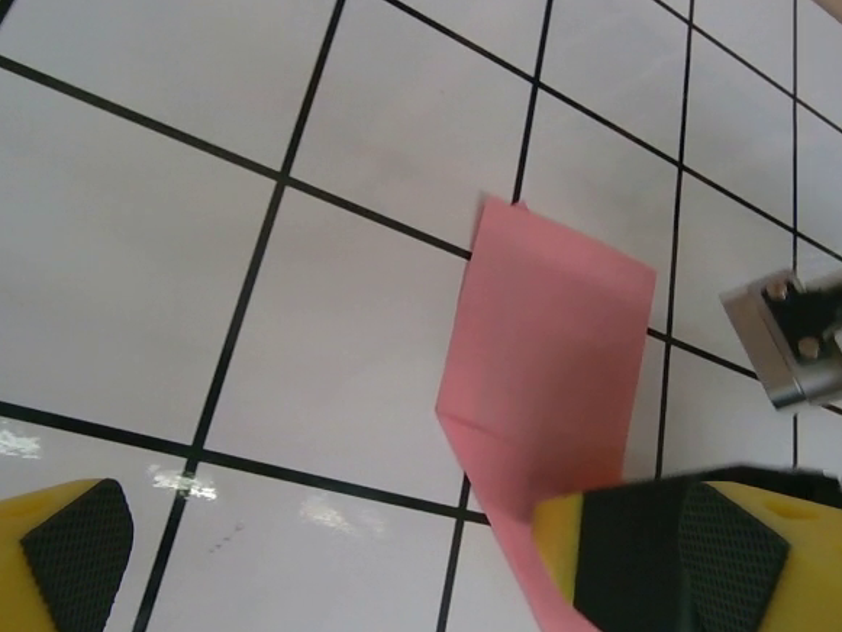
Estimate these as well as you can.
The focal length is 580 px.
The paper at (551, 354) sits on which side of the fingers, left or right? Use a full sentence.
In the photo, the paper at (551, 354) is found to the right of the gripper.
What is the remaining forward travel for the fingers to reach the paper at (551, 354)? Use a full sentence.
The remaining forward travel before the fingers are even with the paper at (551, 354) is 14.3 cm.
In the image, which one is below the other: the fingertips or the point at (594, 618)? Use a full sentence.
In the image, the point at (594, 618) is below the fingertips.
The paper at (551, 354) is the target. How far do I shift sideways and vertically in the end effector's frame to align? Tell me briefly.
You'd move 6.4 cm right and 5.9 cm down.
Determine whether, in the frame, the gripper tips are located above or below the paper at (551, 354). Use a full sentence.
In the frame, the gripper tips are below the paper at (551, 354).
